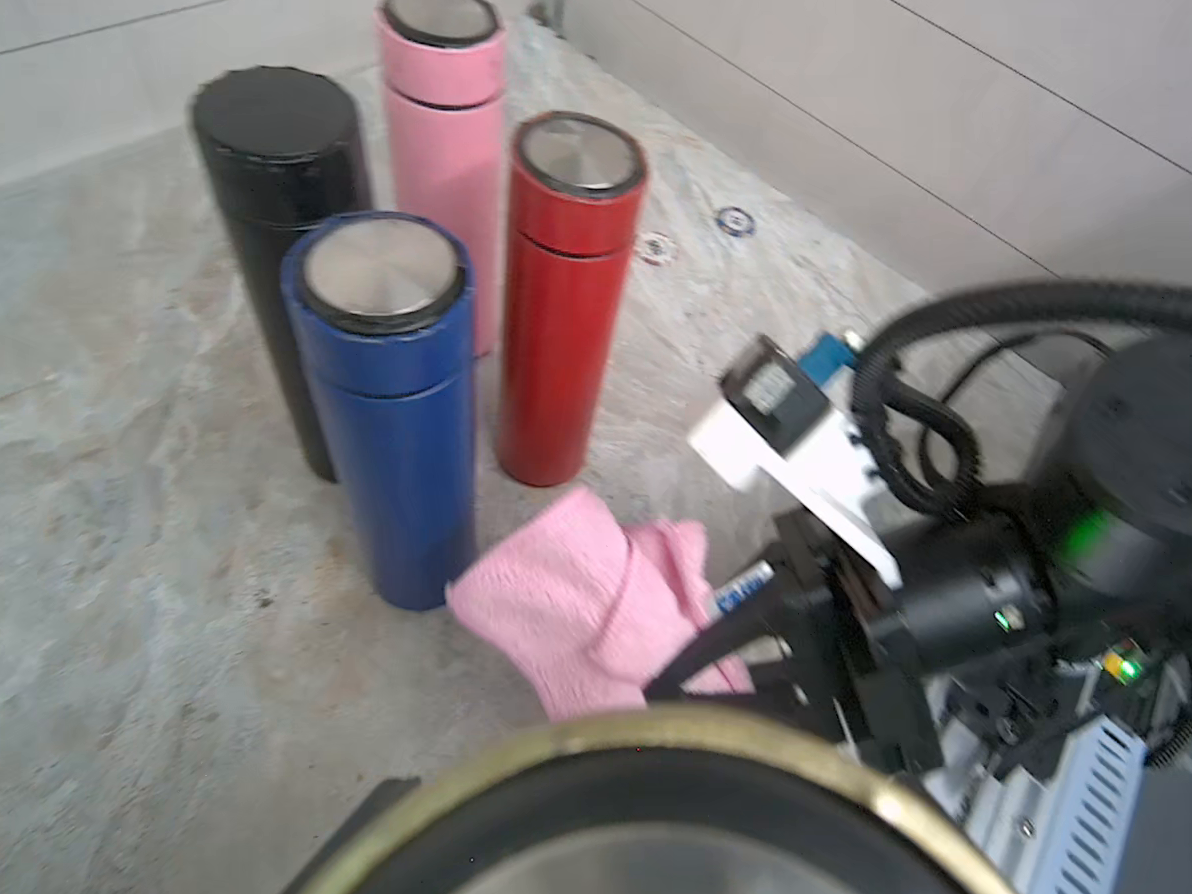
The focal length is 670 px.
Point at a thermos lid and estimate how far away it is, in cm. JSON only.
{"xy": [447, 18], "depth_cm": 33.4}
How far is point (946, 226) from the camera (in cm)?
67.4
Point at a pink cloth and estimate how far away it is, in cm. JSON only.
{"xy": [587, 597], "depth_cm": 27.3}
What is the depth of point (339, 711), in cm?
35.5
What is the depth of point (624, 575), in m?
0.275
